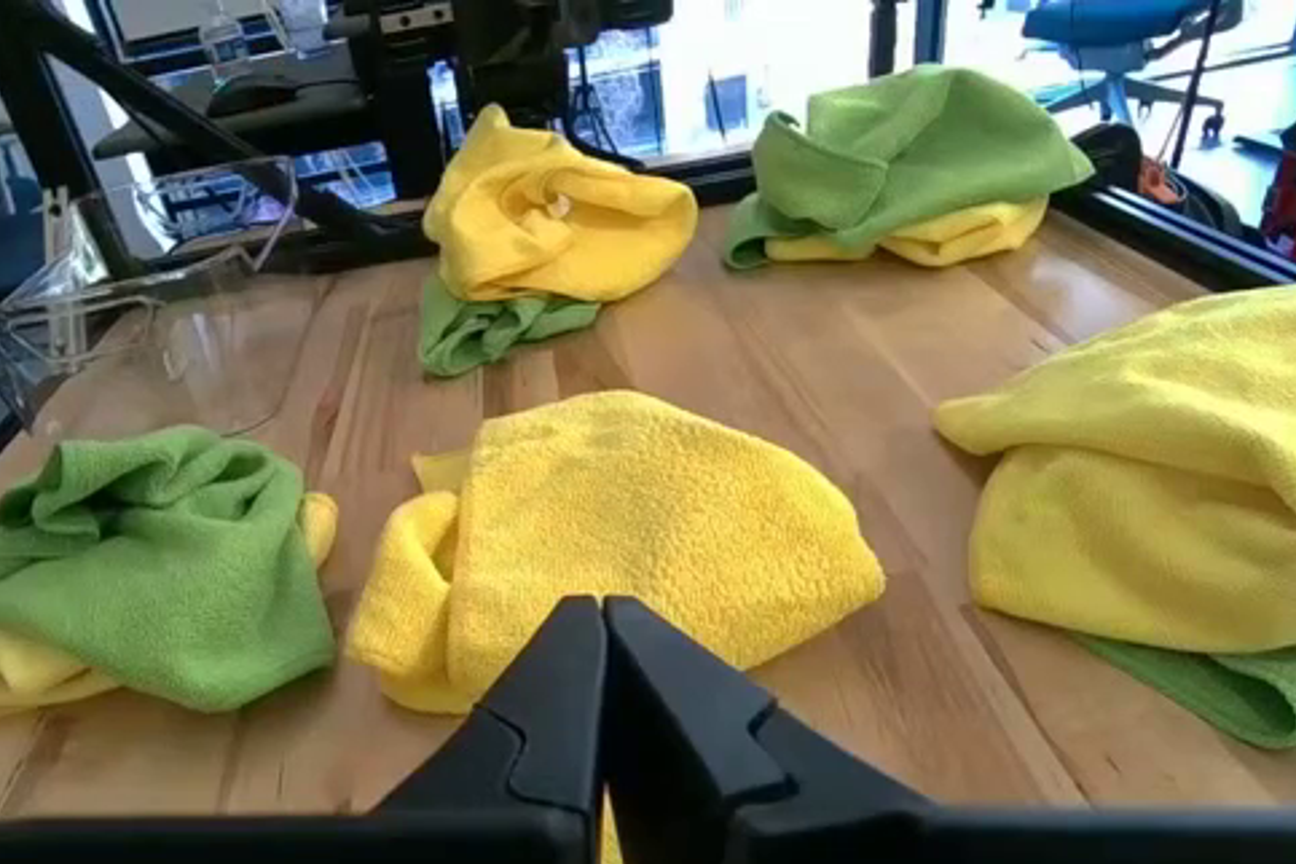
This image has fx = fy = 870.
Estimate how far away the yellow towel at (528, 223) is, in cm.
58.0
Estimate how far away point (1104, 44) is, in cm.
319.1
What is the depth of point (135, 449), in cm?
34.5
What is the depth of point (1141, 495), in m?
0.276
